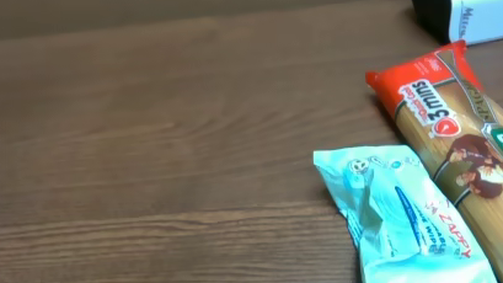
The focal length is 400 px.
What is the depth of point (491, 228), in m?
0.243
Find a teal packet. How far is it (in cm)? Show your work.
Pixel: (424, 263)
Endpoints: (357, 250), (456, 211)
Size in pixels = √((456 - 357)² + (250 - 211)²) = 106 px
Physical size ≈ 6.6 cm
Distance = focal length × physical size / size in pixels = 400 × 6.6 / 106 = 24.9 cm
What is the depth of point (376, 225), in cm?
25.5
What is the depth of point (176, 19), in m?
0.612
